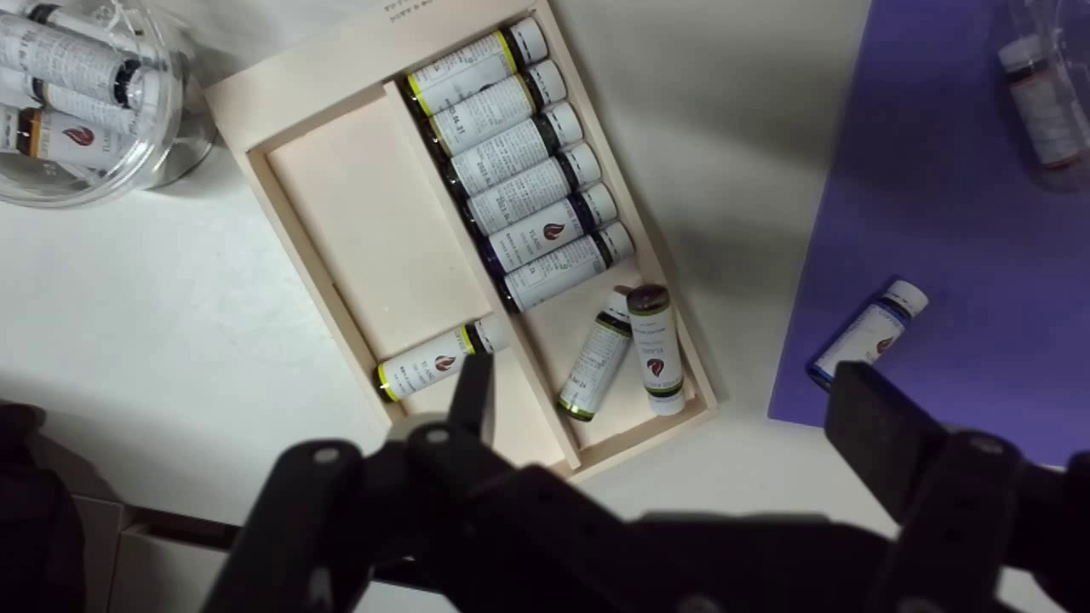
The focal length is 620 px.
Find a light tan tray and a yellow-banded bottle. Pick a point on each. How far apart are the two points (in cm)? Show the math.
Light tan tray: pixel (365, 213), depth ≈ 36.0 cm
Yellow-banded bottle: pixel (430, 364), depth ≈ 35.5 cm
Offset in the image plane ≈ 9.5 cm
Depth offset = 36.0 - 35.5 = 0.5 cm
Straight-line distance = sqrt(offset in the image plane^2 + depth offset^2) = sqrt(9.5^2 + 0.5^2) = 9.5 cm
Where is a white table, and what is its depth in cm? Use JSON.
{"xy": [187, 332], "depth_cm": 36.8}
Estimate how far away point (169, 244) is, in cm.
35.9
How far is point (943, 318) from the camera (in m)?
0.40
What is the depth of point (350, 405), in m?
0.38
